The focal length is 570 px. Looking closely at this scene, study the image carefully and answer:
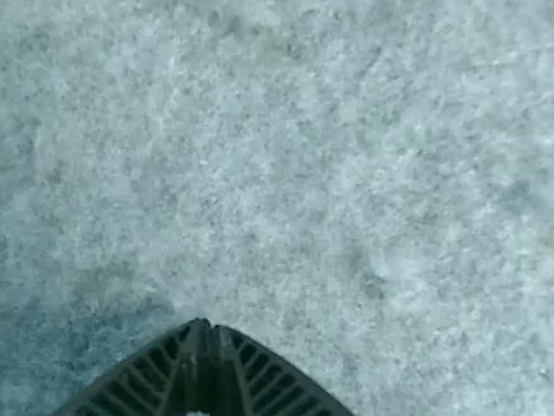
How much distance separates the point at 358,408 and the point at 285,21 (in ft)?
0.32

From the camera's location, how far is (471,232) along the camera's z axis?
136 millimetres

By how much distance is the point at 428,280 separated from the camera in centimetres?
13.5

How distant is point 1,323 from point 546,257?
0.13m

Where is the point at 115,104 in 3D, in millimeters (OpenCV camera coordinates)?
(-42, -27, 148)

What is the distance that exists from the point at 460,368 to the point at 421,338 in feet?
0.03

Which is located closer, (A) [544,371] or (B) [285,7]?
(A) [544,371]

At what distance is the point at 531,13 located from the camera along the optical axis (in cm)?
14.5

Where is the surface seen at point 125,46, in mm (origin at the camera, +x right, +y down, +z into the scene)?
(-40, -42, 151)

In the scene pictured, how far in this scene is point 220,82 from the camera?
0.15 m

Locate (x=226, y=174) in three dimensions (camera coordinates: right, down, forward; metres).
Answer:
(-0.012, -0.008, 0.142)

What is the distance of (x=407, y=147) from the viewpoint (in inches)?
5.53

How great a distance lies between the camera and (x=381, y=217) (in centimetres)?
13.8

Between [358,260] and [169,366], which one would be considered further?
[358,260]

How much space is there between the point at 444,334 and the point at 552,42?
0.07 metres

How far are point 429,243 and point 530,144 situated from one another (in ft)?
0.11

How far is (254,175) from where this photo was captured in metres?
0.14

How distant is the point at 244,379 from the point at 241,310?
33 mm

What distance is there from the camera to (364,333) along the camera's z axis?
133mm

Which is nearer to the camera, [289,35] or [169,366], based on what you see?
[169,366]

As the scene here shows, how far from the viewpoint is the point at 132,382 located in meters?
0.10
